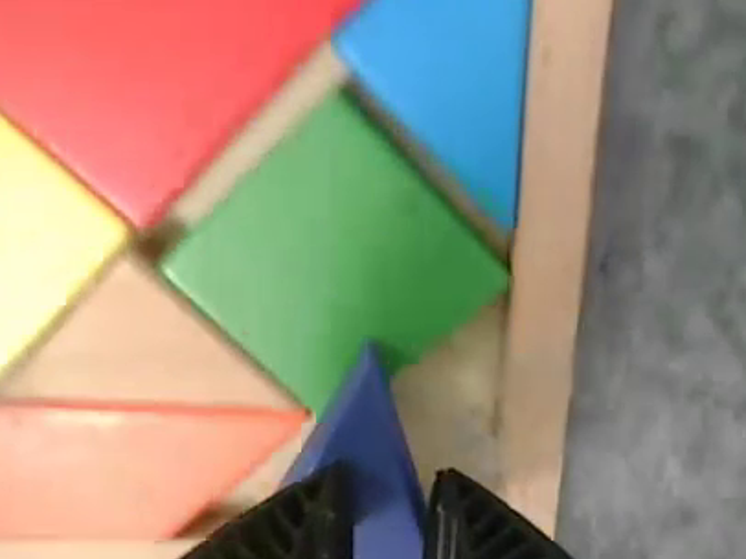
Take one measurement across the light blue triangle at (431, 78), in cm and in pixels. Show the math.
Physical size ≈ 2.3 cm
Edges: (349, 73), (525, 85)
Size in pixels = √((525 − 349)² + (85 − 73)²) = 176 px
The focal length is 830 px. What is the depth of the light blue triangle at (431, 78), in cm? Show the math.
Distance = focal length × physical size ÷ size in pixels = 830 × 2.3 ÷ 176 = 10.8 cm
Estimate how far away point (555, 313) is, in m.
0.125
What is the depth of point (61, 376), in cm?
13.1
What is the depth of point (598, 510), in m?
0.142
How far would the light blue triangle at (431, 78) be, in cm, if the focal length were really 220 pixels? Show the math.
Distance = focal length × physical size ÷ size in pixels = 220 × 2.3 ÷ 176 = 2.9 cm
